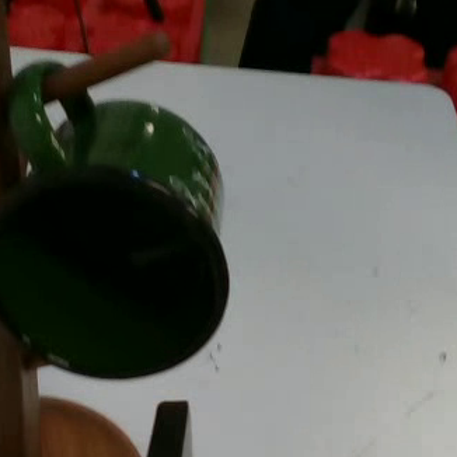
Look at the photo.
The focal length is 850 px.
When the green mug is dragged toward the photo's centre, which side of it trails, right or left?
left
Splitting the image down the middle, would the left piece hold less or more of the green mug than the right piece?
more
